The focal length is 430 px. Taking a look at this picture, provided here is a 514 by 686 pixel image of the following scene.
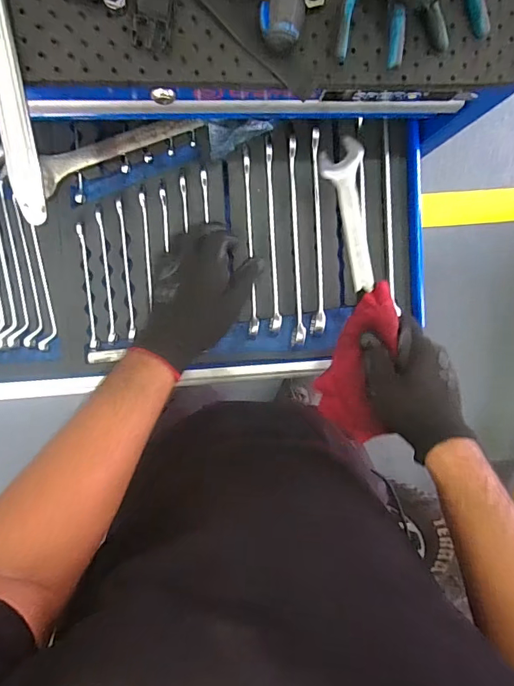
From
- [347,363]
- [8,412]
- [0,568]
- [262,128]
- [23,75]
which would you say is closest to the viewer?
[0,568]

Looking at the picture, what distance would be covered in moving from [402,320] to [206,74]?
0.926 ft

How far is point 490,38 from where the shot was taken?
0.37 m

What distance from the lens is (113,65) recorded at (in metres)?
0.35

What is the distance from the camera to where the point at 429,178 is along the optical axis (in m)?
1.39

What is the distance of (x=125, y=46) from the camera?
35.1 cm

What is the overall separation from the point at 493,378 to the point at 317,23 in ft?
4.48

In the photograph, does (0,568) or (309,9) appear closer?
(0,568)

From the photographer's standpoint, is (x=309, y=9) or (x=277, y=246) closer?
(x=309, y=9)

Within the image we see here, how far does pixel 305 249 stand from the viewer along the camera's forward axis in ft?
1.73

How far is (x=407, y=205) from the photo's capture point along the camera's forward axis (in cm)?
53.9

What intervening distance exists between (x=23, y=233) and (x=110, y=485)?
0.33m

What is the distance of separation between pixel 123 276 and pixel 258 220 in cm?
17.7

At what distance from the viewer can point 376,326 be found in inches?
16.18

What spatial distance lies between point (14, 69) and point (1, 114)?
0.04m

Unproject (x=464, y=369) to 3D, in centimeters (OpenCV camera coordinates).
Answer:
(70.8, 8.7, 143.8)

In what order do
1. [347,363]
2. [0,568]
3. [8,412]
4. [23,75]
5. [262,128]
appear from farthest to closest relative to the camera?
[8,412]
[262,128]
[347,363]
[23,75]
[0,568]

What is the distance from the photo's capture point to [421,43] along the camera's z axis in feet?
1.21

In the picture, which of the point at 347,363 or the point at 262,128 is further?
the point at 262,128

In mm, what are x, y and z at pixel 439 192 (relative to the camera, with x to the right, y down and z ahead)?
(590, -488, 1352)

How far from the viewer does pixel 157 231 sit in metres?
0.52

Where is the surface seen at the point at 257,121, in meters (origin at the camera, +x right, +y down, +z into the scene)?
(0.001, -0.262, 0.497)

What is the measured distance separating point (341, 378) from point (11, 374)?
38.7 cm
